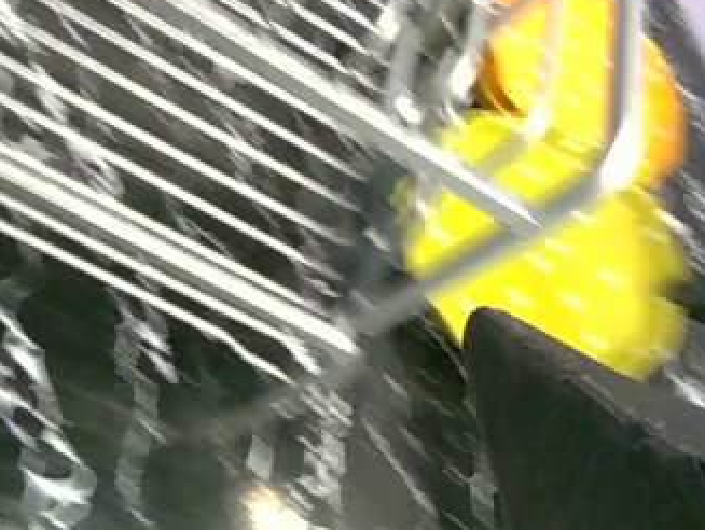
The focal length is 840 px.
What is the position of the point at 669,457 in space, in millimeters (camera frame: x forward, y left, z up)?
(87, -30, -19)

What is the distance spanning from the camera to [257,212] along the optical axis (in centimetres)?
49.1

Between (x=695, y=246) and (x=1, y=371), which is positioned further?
(x=695, y=246)

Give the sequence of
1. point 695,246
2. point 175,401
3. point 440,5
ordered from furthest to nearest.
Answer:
1. point 695,246
2. point 440,5
3. point 175,401

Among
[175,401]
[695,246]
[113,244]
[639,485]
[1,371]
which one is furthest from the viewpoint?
[695,246]

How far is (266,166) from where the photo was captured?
50.7 cm

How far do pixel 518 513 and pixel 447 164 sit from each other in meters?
0.17

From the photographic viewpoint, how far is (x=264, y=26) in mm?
548

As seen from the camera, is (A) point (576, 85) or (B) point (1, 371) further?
(A) point (576, 85)

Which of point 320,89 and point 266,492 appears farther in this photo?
point 266,492

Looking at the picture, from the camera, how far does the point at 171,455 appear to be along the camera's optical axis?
1.340 ft

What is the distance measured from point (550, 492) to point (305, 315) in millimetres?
257

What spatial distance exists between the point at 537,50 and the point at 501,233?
40.0cm

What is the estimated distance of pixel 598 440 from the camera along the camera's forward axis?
100mm

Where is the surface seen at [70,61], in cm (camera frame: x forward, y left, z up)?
(45.5, 16.0, 11.6)

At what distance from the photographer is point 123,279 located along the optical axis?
426 mm

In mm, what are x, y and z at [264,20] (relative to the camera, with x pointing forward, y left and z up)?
(550, 59, 163)

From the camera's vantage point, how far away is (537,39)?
673mm

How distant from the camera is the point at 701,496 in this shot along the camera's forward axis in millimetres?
80

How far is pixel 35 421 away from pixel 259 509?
0.12 metres

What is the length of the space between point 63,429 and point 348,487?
15.8 cm

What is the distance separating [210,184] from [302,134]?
82 millimetres

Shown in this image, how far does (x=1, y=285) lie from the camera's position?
1.275 ft
